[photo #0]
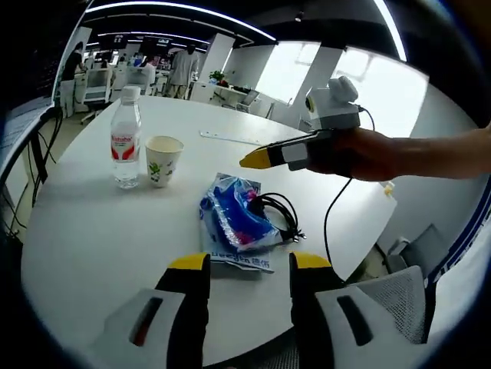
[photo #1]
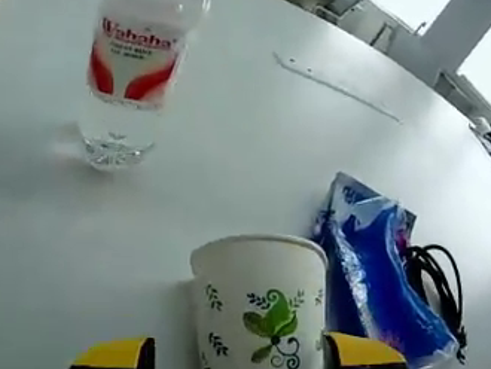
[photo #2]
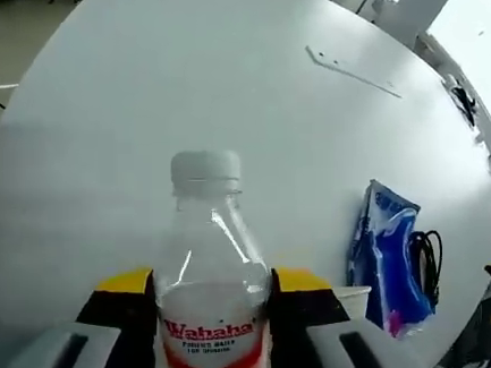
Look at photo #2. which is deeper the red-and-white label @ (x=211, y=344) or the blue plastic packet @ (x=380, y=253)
blue plastic packet
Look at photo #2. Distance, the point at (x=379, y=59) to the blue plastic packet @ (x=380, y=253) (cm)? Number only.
61.5
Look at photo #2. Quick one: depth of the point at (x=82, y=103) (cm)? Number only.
19.5
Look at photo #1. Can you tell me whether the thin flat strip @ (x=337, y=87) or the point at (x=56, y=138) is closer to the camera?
point at (x=56, y=138)
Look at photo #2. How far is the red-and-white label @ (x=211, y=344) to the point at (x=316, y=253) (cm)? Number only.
15.8
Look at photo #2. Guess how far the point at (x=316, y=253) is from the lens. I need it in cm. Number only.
21.7
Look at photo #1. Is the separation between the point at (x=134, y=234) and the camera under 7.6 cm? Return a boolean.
False
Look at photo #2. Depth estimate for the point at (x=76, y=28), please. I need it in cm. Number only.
23.8
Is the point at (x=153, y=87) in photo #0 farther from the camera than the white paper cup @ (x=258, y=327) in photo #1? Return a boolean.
True
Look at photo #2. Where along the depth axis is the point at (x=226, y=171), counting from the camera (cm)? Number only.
8.8
